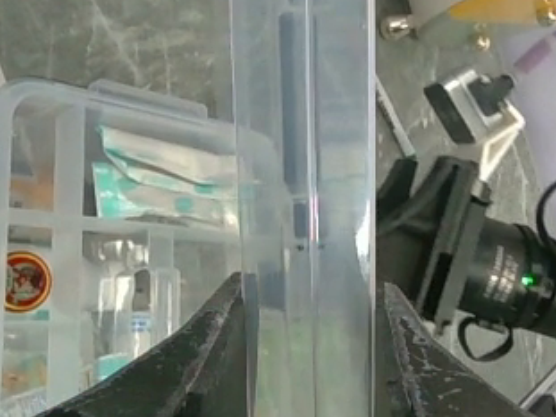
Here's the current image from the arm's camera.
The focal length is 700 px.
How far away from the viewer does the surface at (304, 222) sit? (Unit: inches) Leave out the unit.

5.4

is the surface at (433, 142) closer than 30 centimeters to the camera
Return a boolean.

False

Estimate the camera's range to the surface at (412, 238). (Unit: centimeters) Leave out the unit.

35.0

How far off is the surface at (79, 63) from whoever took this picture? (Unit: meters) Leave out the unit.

0.468

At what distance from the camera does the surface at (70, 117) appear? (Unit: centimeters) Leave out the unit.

32.0

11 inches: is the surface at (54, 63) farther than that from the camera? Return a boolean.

True

